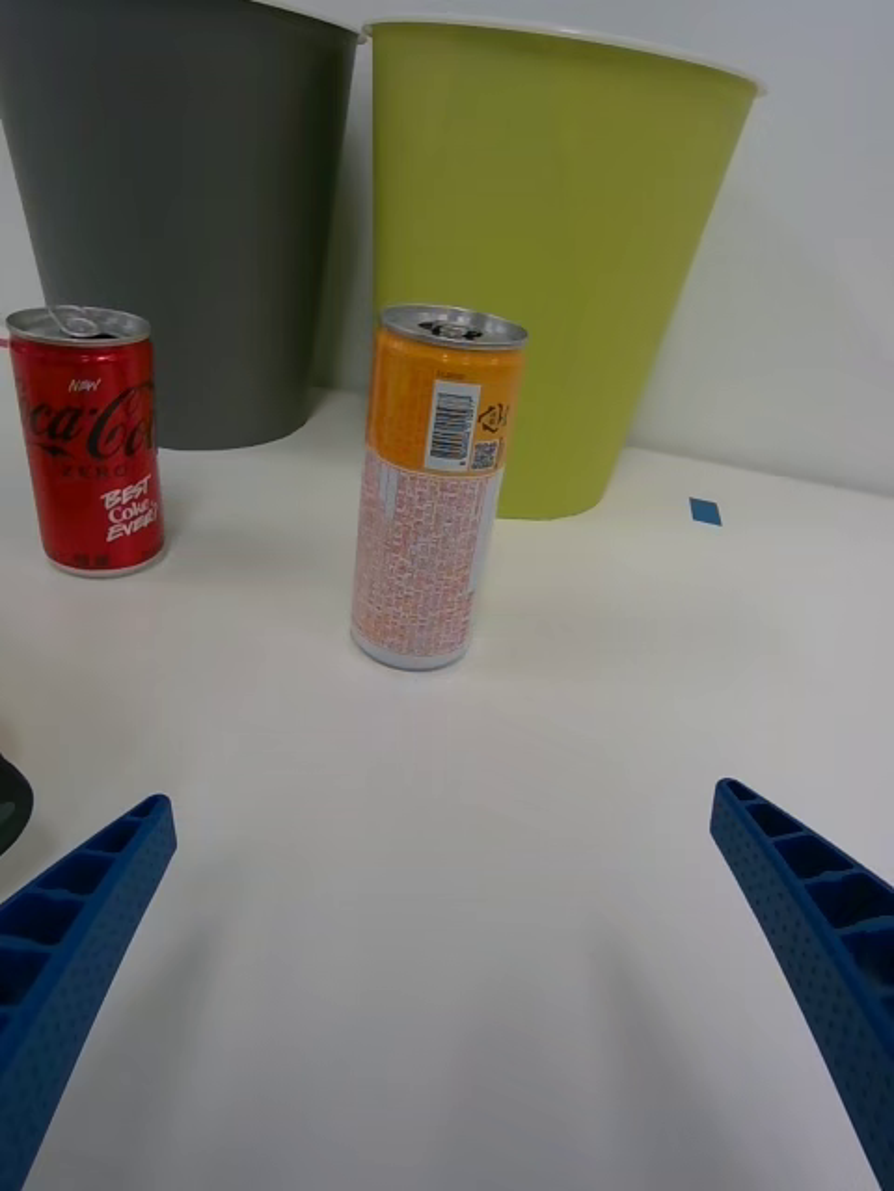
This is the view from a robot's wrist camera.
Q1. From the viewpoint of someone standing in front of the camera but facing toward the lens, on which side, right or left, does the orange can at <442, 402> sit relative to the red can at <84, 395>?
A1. left

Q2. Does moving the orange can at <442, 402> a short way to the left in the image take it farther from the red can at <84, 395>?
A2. no

